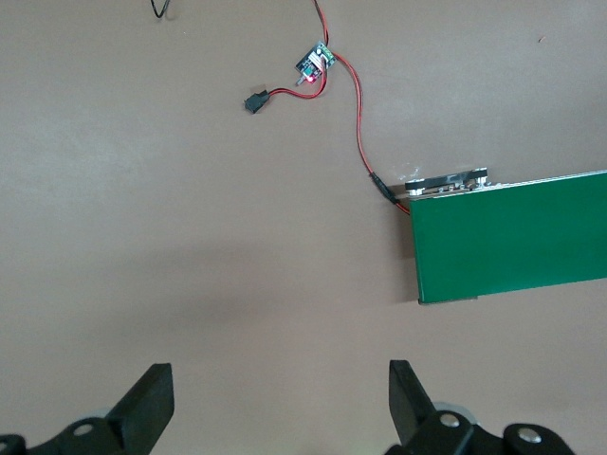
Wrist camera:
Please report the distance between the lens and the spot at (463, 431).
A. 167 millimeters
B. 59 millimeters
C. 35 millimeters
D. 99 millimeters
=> D.
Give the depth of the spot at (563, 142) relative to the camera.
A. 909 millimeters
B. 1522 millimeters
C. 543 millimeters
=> C.
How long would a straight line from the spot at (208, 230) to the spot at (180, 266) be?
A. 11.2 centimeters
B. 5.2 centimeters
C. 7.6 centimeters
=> C.
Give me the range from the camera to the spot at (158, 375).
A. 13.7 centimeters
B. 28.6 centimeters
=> A.
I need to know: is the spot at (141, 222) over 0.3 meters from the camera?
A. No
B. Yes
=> B.
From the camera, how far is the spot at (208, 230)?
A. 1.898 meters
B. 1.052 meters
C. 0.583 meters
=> C.
